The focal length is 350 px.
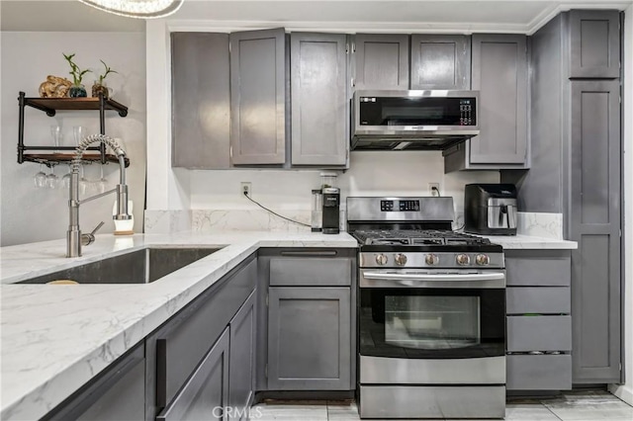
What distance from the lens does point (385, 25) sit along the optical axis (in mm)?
2250

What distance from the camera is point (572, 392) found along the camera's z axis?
6.79 feet

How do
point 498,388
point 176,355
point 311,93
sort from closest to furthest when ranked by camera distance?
point 176,355 < point 498,388 < point 311,93

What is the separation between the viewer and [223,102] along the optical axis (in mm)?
2279

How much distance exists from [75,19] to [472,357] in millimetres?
3173

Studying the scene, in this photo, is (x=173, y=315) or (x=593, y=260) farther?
(x=593, y=260)

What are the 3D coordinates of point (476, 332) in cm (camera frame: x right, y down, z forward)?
(84, 64, 184)

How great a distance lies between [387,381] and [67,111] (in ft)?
8.89

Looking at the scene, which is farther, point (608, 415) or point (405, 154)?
point (405, 154)

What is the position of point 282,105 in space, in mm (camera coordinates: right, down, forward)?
(-219, -675, 2244)

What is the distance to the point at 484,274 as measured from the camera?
1821 mm

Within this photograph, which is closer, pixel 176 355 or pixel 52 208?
pixel 176 355

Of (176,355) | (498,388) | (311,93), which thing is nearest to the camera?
(176,355)

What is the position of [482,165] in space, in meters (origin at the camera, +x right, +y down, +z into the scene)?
(1.08, -0.29, 2.28)

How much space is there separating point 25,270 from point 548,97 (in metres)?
2.62

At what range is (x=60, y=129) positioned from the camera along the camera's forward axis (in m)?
2.43

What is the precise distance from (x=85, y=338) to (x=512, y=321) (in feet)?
6.75

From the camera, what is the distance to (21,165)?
2445 millimetres

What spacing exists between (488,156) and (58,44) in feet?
10.0

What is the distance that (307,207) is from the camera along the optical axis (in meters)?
2.57

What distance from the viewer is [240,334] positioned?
4.72 feet

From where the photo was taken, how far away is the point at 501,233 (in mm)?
2262

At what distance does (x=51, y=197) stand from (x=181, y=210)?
95cm
